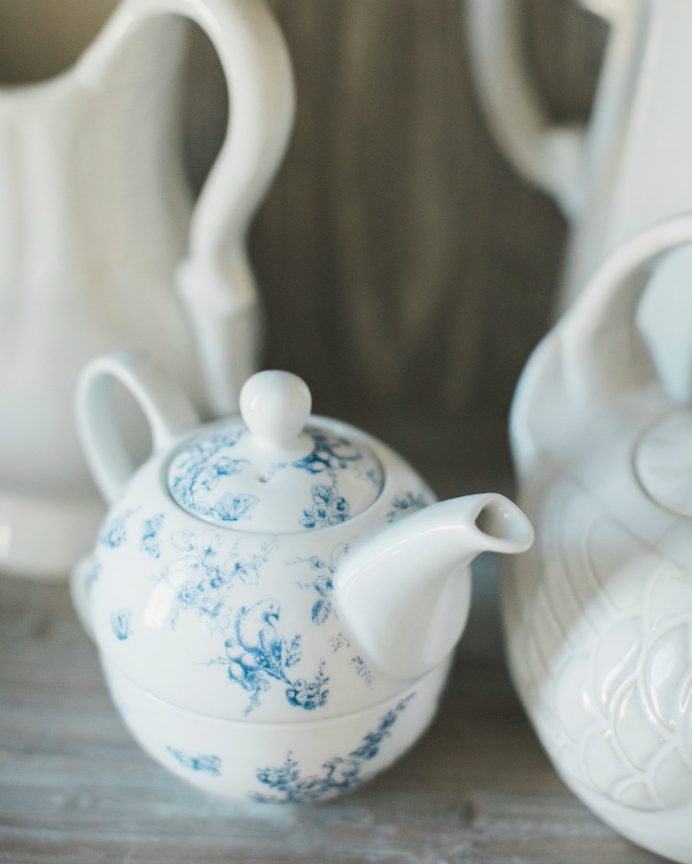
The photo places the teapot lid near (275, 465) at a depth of 532 millimeters.
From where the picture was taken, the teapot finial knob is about 518 millimeters away.
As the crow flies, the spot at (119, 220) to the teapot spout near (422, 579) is 234 millimeters.
